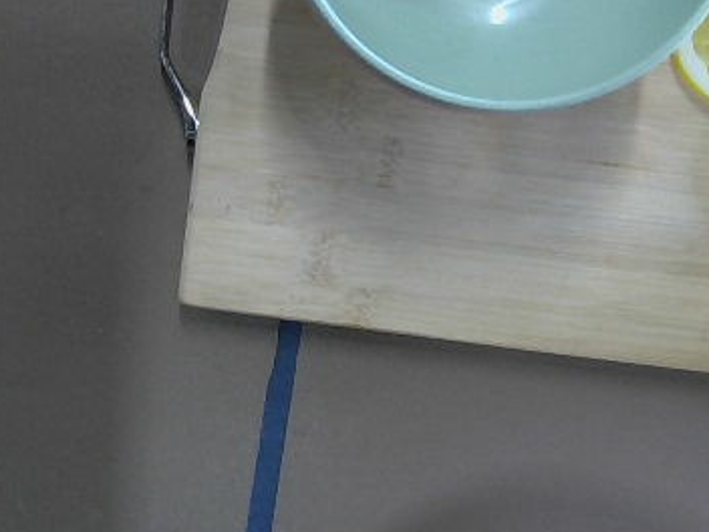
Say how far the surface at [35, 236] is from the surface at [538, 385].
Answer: 20.0 centimetres
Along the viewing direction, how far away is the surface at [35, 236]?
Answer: 34.6 centimetres
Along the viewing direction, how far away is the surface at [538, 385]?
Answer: 36.5 centimetres
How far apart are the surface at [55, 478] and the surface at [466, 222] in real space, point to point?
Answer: 18.5 centimetres
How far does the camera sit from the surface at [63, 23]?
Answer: 33.8 centimetres
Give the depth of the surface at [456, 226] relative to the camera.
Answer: 34.9 centimetres
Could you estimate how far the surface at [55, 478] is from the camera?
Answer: 35.7 centimetres
